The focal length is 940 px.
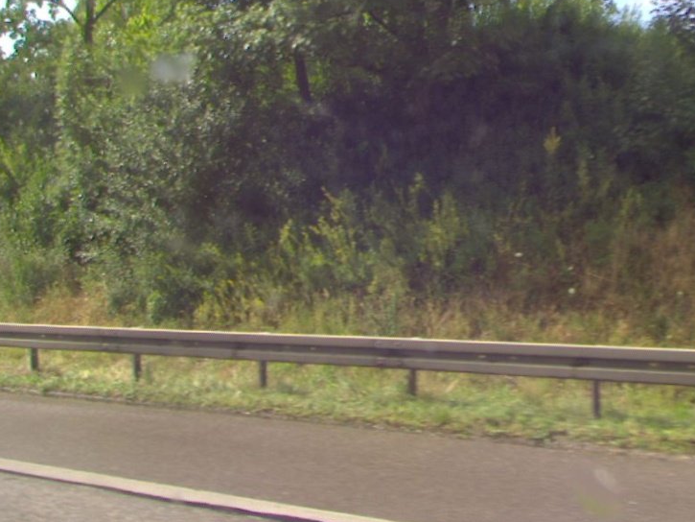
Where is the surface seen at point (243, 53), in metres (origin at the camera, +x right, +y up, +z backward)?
(-1.61, 3.09, -14.71)

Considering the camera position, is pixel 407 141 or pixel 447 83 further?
pixel 407 141

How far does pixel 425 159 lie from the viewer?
1652 cm

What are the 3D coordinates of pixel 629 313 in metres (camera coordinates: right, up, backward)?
(3.74, -0.67, -12.31)

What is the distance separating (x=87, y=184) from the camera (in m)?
18.4

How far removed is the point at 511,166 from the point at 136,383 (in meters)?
7.12

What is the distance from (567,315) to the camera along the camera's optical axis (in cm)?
1245

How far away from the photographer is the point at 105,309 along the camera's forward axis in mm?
16806

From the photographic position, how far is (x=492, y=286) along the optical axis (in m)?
13.7

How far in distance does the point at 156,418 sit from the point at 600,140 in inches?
343

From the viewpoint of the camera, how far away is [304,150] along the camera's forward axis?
17.2 meters

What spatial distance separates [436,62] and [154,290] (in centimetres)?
620

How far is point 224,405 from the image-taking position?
10.2 m

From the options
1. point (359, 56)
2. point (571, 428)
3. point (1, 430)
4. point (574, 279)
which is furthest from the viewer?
point (359, 56)

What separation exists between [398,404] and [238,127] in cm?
800

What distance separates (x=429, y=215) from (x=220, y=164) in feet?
13.3

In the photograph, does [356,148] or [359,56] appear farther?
[356,148]

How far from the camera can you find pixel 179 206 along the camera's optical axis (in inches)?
677

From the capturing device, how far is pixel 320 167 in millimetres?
16072

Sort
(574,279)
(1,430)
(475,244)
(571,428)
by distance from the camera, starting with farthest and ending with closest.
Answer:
(475,244)
(574,279)
(1,430)
(571,428)

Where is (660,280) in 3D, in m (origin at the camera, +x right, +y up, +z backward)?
(4.27, -0.25, -12.60)

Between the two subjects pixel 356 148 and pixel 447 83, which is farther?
pixel 356 148

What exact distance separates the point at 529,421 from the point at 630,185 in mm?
6894
